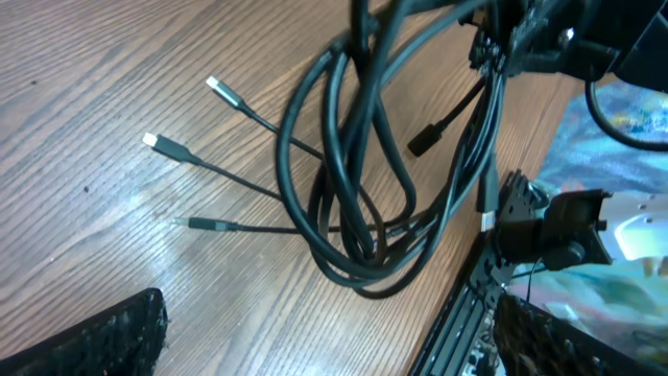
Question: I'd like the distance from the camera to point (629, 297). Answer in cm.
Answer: 118 cm

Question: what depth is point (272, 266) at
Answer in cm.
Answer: 37 cm

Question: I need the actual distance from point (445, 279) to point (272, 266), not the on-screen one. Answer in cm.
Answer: 26 cm

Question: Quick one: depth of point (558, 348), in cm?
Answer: 7 cm

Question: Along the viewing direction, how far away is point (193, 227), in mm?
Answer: 335 mm

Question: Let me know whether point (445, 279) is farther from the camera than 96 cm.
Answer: No

